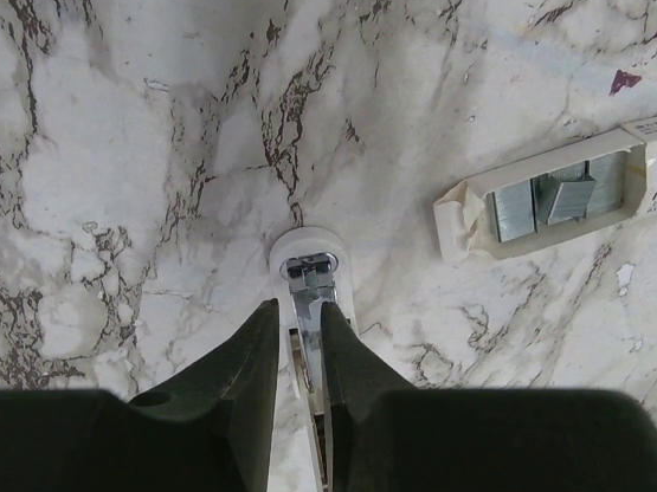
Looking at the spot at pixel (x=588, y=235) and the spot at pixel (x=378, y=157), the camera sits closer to the spot at pixel (x=378, y=157).
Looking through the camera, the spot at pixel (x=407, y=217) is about 16.3 cm away.
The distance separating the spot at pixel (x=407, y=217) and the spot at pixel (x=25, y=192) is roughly 12.2 cm.
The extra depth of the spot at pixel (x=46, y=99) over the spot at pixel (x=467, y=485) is 9.4 cm.
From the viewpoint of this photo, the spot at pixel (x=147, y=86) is 12.6 cm away.
